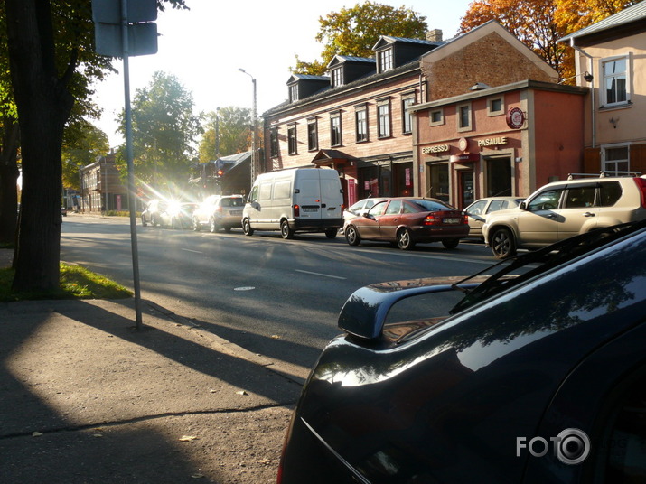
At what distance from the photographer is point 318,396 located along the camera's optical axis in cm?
194

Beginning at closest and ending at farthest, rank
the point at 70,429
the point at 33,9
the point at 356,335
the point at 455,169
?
the point at 356,335, the point at 70,429, the point at 33,9, the point at 455,169

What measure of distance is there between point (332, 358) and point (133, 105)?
77.0 metres

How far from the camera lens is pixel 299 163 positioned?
1797 inches

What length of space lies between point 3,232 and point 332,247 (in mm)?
12166

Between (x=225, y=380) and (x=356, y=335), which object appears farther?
(x=225, y=380)

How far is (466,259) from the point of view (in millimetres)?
15688

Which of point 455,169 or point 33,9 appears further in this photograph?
point 455,169

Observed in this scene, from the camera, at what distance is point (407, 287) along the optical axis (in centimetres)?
224

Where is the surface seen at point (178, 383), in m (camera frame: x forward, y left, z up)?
(5.21, 1.11, -1.09)

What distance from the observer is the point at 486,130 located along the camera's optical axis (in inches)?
1184

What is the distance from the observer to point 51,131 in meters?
9.46

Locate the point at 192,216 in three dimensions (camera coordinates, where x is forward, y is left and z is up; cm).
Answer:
(3606, 692, 137)

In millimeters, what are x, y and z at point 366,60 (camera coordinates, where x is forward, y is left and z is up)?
(41375, -2646, 11053)

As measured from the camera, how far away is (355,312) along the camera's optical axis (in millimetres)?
1966

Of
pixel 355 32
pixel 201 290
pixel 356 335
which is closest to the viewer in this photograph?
pixel 356 335

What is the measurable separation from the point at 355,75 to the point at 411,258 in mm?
27154

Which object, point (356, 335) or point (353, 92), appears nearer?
point (356, 335)

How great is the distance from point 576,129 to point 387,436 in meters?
29.6

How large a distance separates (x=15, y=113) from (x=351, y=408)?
1920 cm

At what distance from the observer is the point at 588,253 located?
1.45m

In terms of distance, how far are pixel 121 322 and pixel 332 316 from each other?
2597 millimetres

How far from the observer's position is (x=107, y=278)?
43.3 feet
